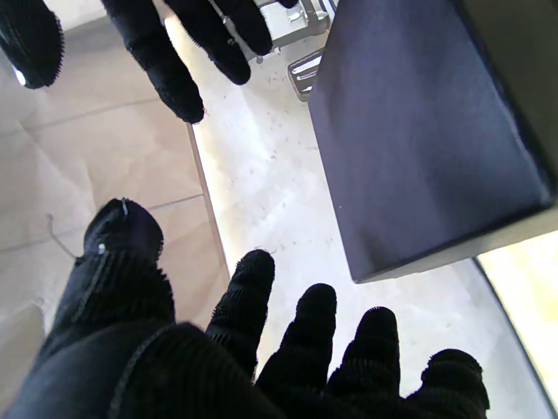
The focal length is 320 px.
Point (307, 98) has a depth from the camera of 0.585 metres.
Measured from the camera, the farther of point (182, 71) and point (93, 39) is point (93, 39).
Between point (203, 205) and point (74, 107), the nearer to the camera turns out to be point (203, 205).
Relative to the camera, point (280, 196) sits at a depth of 0.488 metres.
